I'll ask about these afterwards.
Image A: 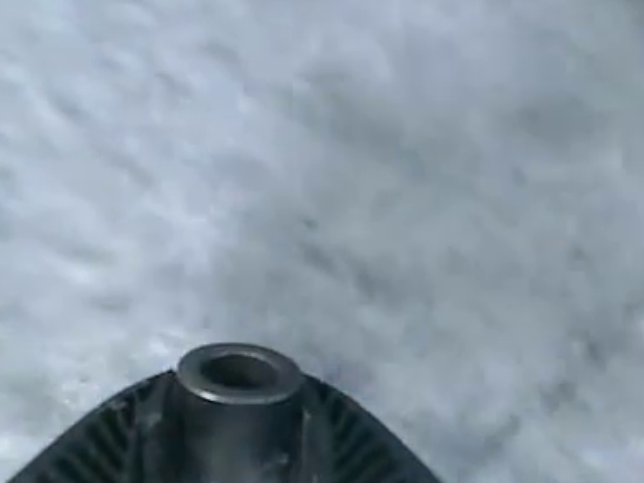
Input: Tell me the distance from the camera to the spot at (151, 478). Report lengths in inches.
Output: 4.2 inches
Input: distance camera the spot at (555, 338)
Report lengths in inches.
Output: 5.2 inches
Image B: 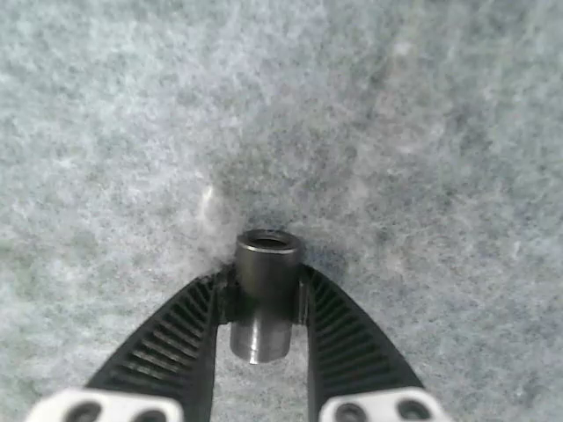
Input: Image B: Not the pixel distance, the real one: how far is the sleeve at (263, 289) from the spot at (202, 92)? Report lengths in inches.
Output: 2.2 inches
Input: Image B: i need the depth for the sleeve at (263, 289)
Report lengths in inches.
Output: 4.2 inches
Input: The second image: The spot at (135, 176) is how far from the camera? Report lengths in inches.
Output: 4.4 inches
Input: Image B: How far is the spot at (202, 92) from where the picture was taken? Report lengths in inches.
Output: 4.1 inches
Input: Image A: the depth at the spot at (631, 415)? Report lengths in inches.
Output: 5.4 inches
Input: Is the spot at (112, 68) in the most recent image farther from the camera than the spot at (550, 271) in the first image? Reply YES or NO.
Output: NO
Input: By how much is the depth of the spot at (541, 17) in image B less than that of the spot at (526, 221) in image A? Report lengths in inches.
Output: 1.1 inches
